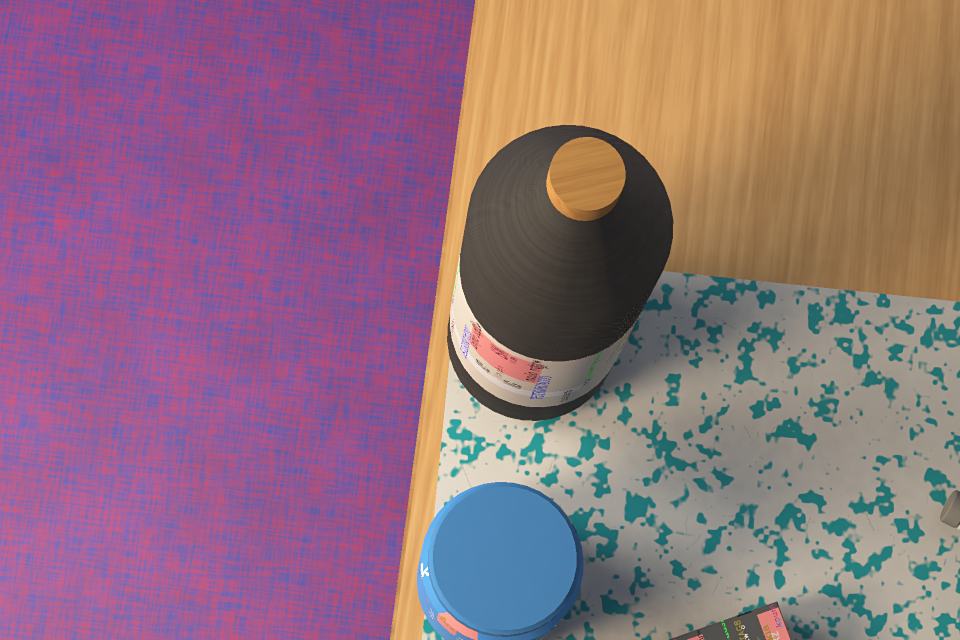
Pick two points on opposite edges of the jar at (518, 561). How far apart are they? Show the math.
Actual span ≈ 7.8 cm
Endpoints: (419, 561), (583, 561)
Span in pixels = 583 − 419 = 164 px
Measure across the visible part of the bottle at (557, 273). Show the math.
Actual span ≈ 8.6 cm
Endpoints: (460, 254), (651, 292)
Span in pixels = √((651 − 460)² + (292 − 254)²) = 195 px
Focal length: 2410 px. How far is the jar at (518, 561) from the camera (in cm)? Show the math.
Distance = focal length × actual span ÷ span in pixels = 2410 × 7.8 ÷ 164 = 114.6 cm
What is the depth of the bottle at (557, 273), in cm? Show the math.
Distance = focal length × actual span ÷ span in pixels = 2410 × 8.6 ÷ 195 = 106.3 cm
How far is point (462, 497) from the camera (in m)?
1.13
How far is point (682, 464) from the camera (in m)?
1.24
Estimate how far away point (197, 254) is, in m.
1.89
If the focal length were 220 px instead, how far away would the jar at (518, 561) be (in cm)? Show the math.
Distance = focal length × actual span ÷ span in pixels = 220 × 7.8 ÷ 164 = 10.5 cm
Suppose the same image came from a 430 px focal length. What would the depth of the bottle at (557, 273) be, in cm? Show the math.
Distance = focal length × actual span ÷ span in pixels = 430 × 8.6 ÷ 195 = 19.0 cm
